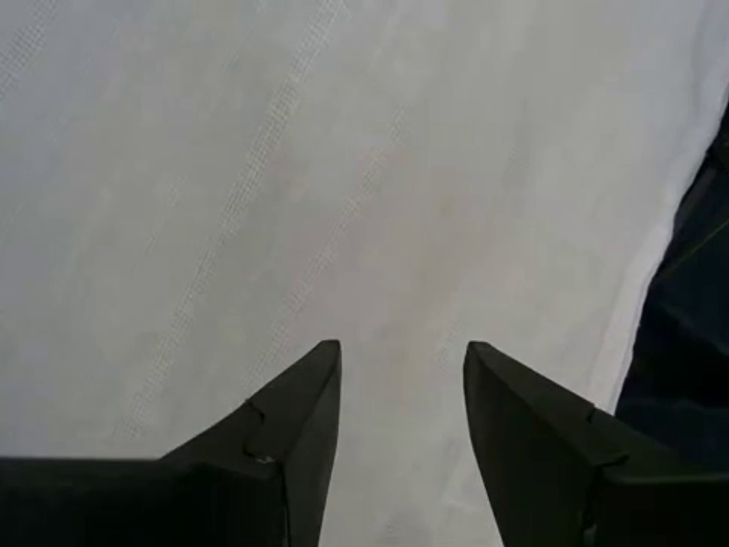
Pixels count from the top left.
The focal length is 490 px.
the spot at 32,397 rearward offset from the spot at 500,359: 3.9 cm.
the spot at 518,328 rearward offset from the spot at 227,357: 3.8 cm.
the spot at 12,266 rearward offset from the spot at 609,442: 6.7 cm.
distance between the spot at 227,357 and the spot at 518,328: 10.9 cm.
